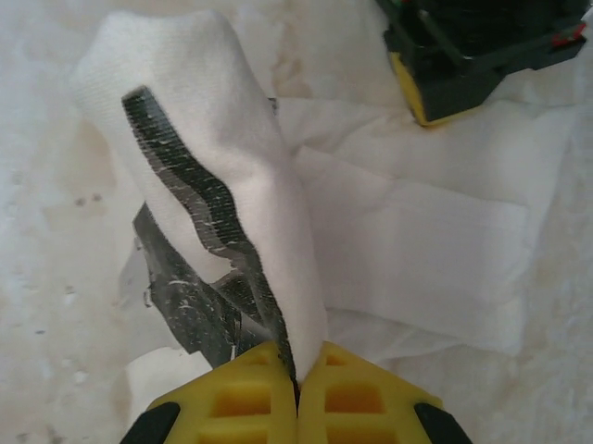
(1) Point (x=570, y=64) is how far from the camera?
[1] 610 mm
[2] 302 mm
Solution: 2
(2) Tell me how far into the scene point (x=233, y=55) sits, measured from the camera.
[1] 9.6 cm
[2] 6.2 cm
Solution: 2
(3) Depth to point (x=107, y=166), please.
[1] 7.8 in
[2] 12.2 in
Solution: 1
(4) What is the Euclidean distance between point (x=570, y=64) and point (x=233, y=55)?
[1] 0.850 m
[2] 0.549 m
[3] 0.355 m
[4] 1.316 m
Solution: 3
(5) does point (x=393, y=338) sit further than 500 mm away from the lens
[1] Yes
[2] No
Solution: 2
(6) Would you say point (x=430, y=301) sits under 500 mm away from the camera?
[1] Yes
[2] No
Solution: 1
